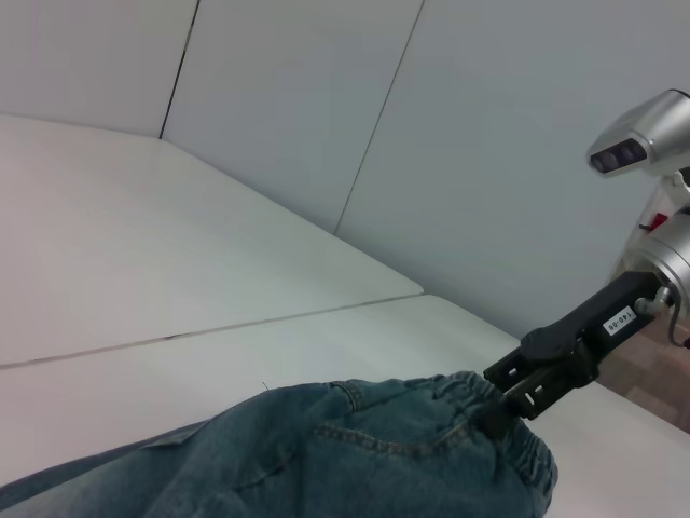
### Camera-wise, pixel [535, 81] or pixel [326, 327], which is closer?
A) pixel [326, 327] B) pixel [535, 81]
A) pixel [326, 327]

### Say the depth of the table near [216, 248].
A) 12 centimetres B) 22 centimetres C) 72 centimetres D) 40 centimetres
C) 72 centimetres

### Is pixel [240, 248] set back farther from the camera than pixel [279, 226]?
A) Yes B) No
B) No

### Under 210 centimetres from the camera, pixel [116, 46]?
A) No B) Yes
B) Yes

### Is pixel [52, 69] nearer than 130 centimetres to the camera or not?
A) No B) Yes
B) Yes

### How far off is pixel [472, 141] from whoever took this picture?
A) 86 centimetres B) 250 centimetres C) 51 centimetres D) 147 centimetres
A) 86 centimetres

